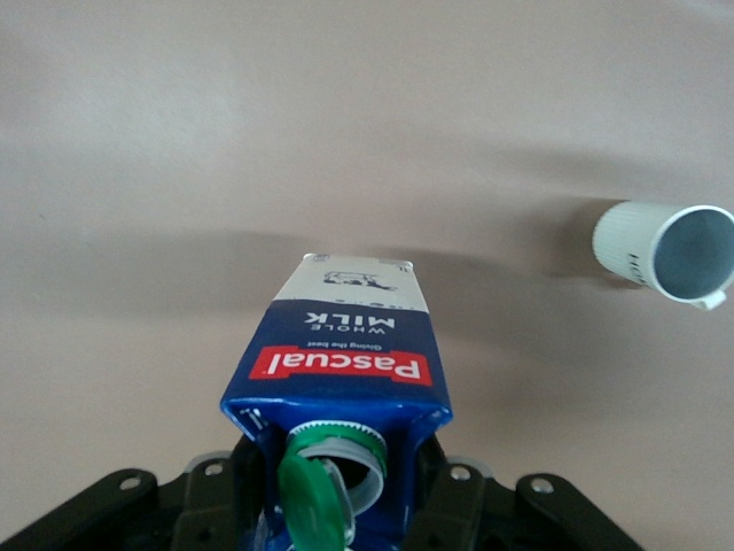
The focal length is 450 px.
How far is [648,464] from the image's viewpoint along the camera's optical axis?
52.9 centimetres

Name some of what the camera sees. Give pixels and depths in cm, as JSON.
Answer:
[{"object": "cap", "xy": [315, 497], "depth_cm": 11.0}]

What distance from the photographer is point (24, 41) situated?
38.7cm

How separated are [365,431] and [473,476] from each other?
1.23 inches

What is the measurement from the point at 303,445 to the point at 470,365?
15.32 inches

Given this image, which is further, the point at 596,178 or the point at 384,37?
the point at 596,178

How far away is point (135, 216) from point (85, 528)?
1.287ft

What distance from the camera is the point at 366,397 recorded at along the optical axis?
12.4cm

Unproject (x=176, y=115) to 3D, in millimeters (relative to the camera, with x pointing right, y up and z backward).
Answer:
(-179, 152, -407)

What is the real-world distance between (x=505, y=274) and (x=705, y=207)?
177 mm

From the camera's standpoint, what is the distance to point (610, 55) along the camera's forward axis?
415 mm

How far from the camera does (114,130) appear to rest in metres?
0.408

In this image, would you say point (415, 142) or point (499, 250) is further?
point (499, 250)

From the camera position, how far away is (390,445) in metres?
0.130

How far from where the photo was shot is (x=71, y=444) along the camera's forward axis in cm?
48.3

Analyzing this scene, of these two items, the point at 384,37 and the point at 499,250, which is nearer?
the point at 384,37

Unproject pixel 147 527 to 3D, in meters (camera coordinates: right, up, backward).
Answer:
(-0.052, -0.058, -0.103)

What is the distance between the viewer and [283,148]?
1.377ft
